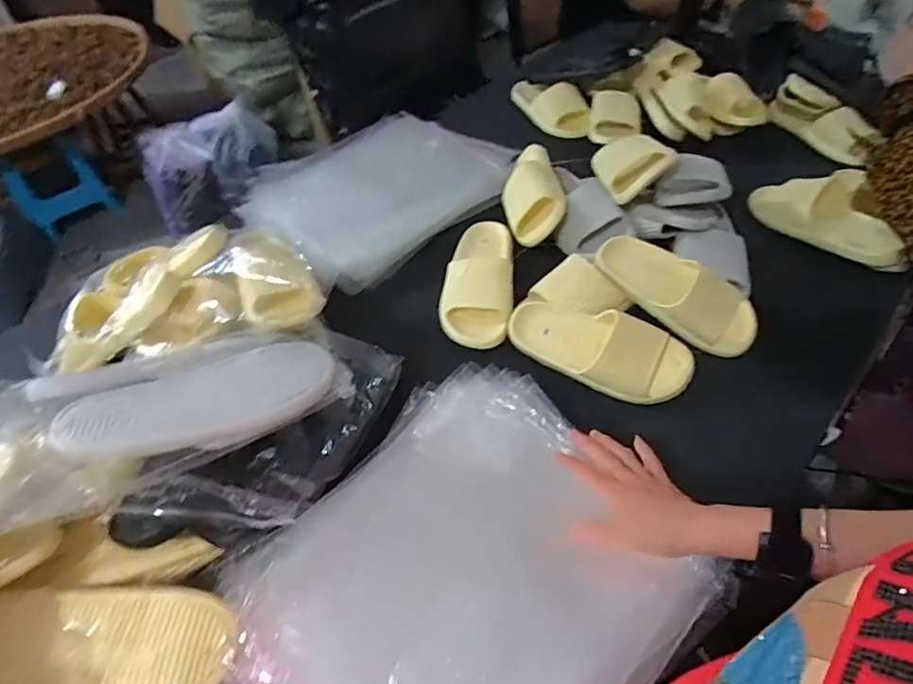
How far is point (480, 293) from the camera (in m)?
0.807
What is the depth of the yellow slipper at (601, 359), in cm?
73.1
